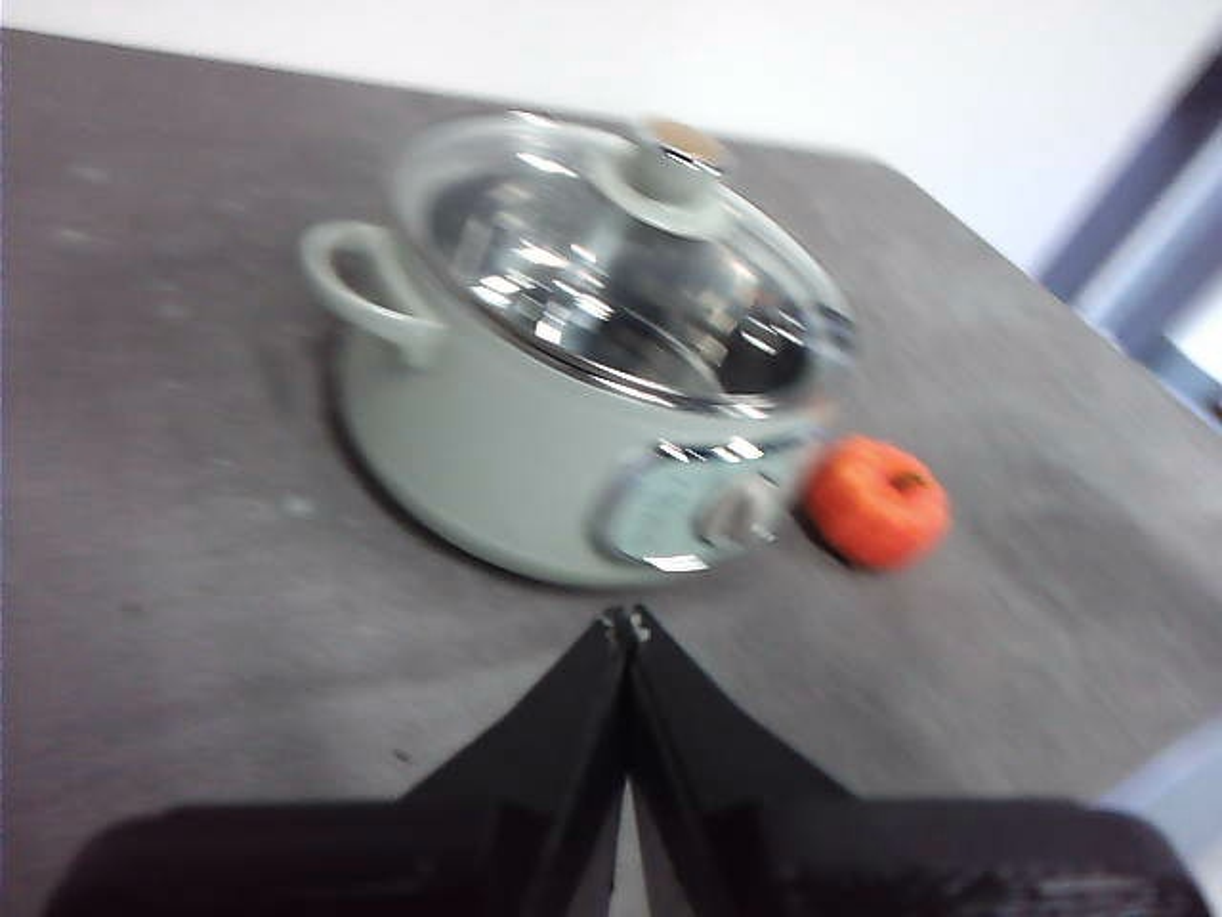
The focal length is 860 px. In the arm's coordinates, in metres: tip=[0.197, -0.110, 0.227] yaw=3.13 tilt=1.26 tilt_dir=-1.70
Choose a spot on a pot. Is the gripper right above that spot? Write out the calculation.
Pot: at (497, 459)
Where the gripper would land: below the image
Gap right in the image ≈ -0.009 m
Gap up in the image ≈ 0.194 m
Image right, in the arm's axes = (cos(yaw), sin(yaw)) = (cos(3.13), sin(3.13)) = (-1.000, 0.012)
Image up, in the arm's axes = (-sin(yaw), cos(yaw)) = (-0.012, -1.000)
Move = gap right × image right + gap up × image up = -0.009 × (-1.000, 0.012) + 0.194 × (-0.012, -1.000) = (0.007, -0.194) m
Target = tip + move = (0.197, -0.110) + (0.007, -0.194) = (0.204, -0.304) m
Distance to move = √(0.007² + (-0.194)²) = 0.194 m
Lined up (within 0.02 m)? 0.194 ≥ 0.02, so no
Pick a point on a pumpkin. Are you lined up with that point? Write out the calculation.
Pumpkin: at (877, 503)
Where the gripper would land: below the image
Gap right in the image ≈ 0.216 m
Gap up in the image ≈ 0.288 m
Image right, in the arm's axes = (cos(yaw), sin(yaw)) = (cos(3.13), sin(3.13)) = (-1.000, 0.012)
Image up, in the arm's axes = (-sin(yaw), cos(yaw)) = (-0.012, -1.000)
Move = gap right × image right + gap up × image up = 0.216 × (-1.000, 0.012) + 0.288 × (-0.012, -1.000) = (-0.219, -0.285) m
Target = tip + move = (0.197, -0.110) + (-0.219, -0.285) = (-0.022, -0.395) m
Distance to move = √((-0.219)² + (-0.285)²) = 0.359 m
Lined up (within 0.02 m)? 0.359 ≥ 0.02, so no
